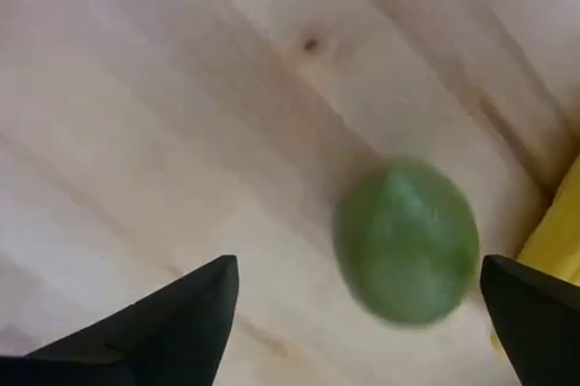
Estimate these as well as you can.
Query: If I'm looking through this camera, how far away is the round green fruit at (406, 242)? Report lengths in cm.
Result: 14 cm
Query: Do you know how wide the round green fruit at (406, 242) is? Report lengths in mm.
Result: 58 mm
